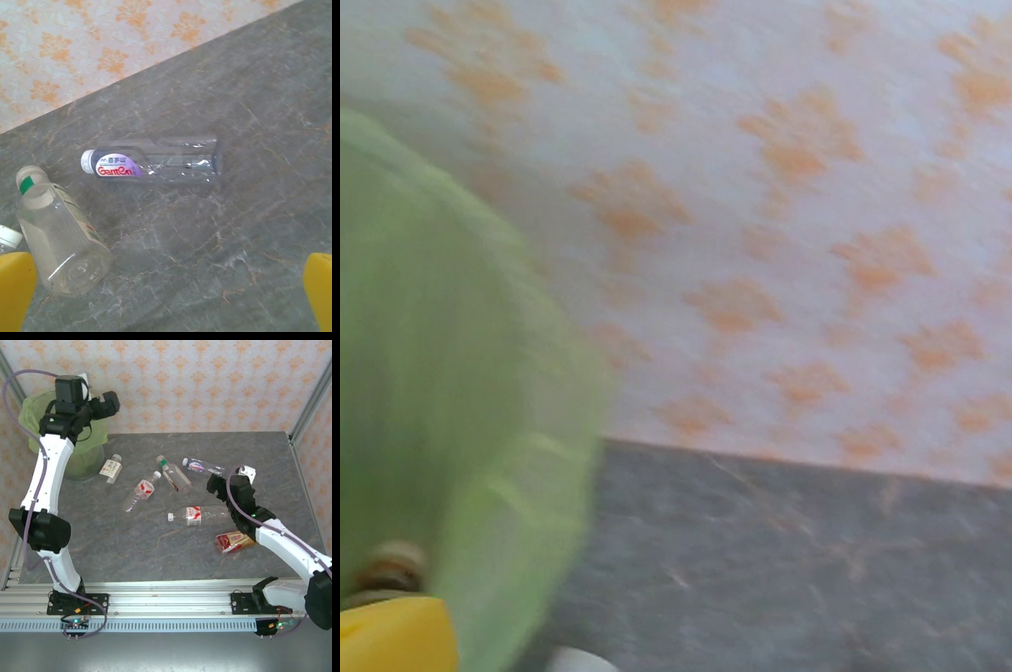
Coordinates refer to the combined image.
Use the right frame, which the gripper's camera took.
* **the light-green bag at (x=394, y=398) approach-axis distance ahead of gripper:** 20.3cm
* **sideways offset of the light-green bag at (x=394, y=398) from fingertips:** 18.2cm to the left
